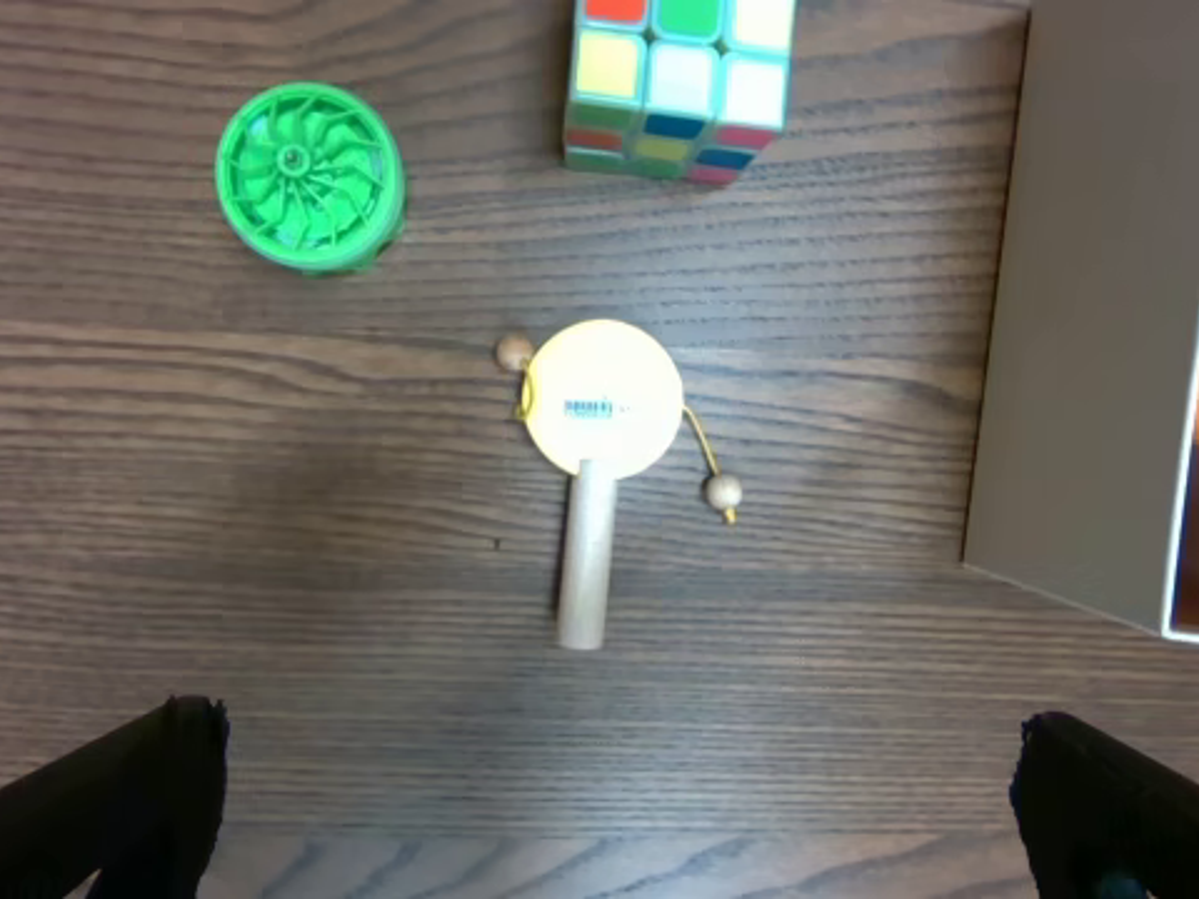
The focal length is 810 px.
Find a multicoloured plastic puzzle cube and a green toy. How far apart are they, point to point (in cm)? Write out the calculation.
Multicoloured plastic puzzle cube: at (680, 61), depth ≈ 20.4 cm
Green toy: at (308, 153), depth ≈ 22.5 cm
Difference in the image plane ≈ 10.4 cm
Depth difference = 22.5 − 20.4 = 2.1 cm
Distance = √(difference in the image plane² + depth difference²) = √(10.4² + 2.1²) = 10.6 cm
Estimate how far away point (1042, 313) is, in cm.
24.7
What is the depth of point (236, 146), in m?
0.23
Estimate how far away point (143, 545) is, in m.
0.25
